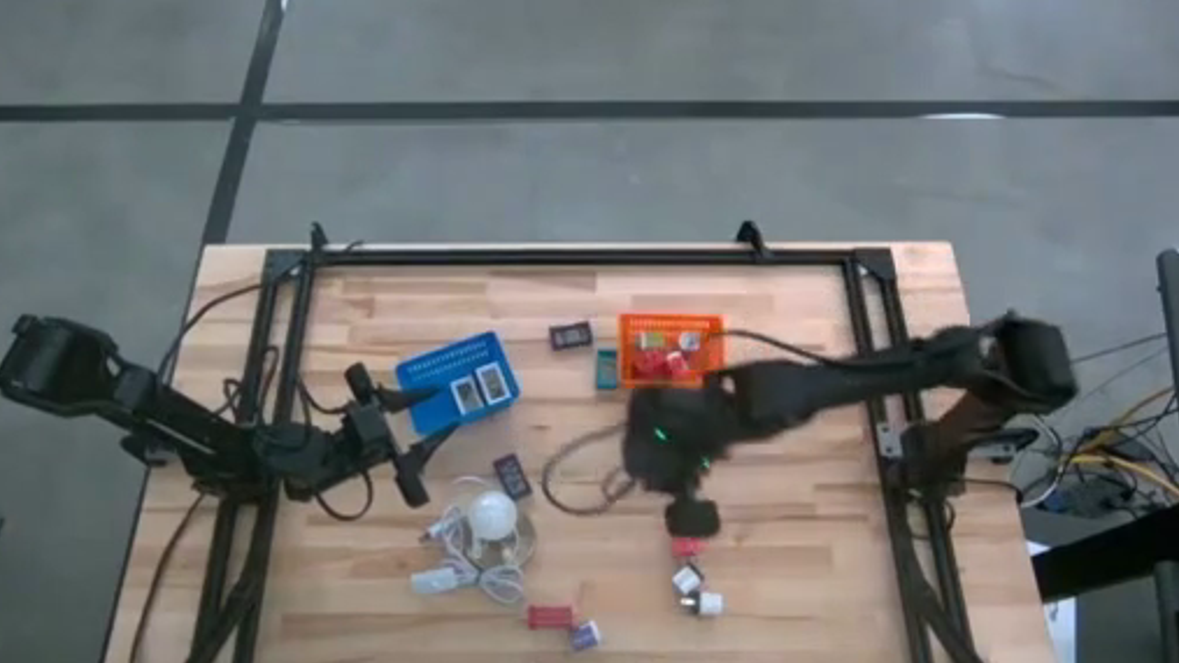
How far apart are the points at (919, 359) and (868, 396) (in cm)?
5.8
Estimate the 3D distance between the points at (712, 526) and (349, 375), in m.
0.47
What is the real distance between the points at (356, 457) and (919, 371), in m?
0.60
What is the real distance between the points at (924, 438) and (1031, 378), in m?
0.24
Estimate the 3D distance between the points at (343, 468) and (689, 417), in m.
0.41
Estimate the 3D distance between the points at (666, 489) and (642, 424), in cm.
14.2
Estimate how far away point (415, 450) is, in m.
0.89
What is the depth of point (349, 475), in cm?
88.4
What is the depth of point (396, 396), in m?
0.91
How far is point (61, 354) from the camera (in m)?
0.70
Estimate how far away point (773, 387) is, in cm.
73.3
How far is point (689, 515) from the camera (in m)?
0.83
